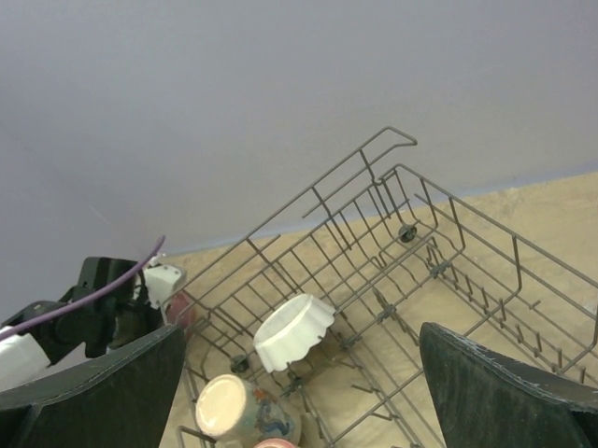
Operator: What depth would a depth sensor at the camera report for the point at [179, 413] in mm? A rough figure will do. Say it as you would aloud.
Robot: seven hundred twenty-seven millimetres
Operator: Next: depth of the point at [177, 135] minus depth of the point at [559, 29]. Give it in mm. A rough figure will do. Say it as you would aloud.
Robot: two hundred forty-seven millimetres
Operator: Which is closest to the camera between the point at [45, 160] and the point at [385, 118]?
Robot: the point at [385, 118]
